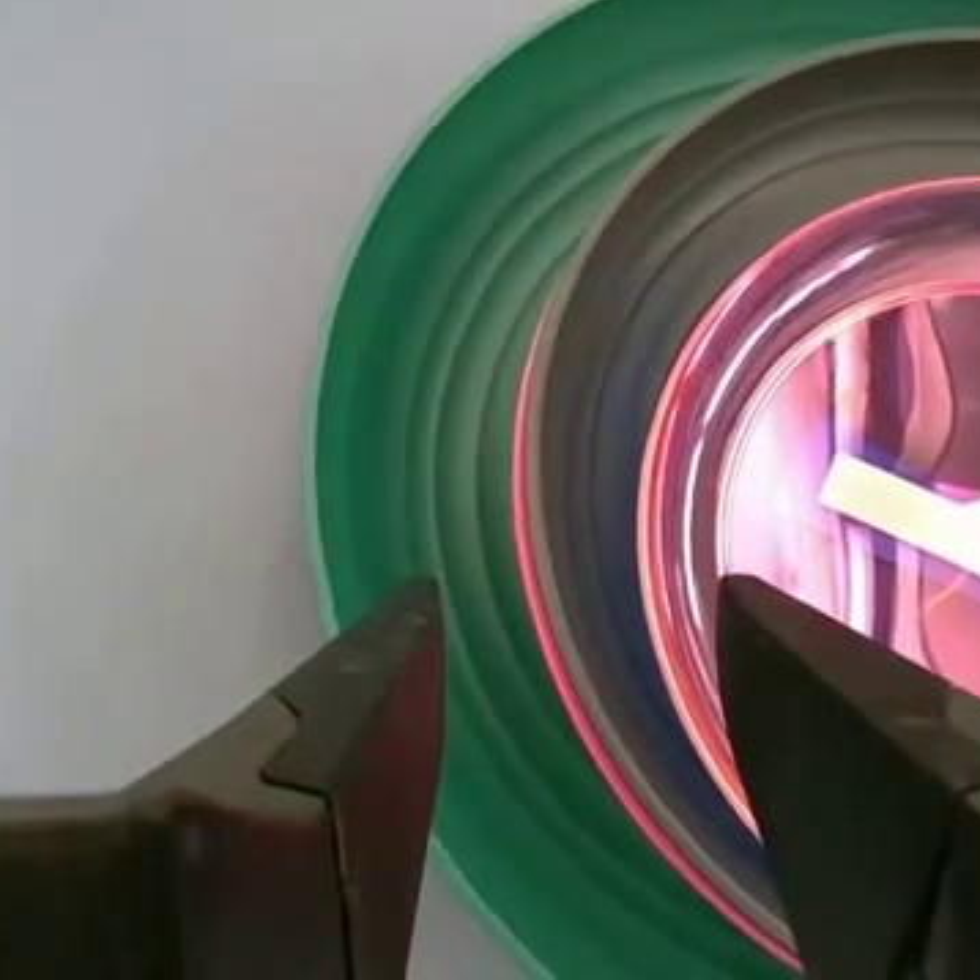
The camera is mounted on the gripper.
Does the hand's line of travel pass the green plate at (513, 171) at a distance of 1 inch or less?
No.
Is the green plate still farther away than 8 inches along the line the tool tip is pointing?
No.
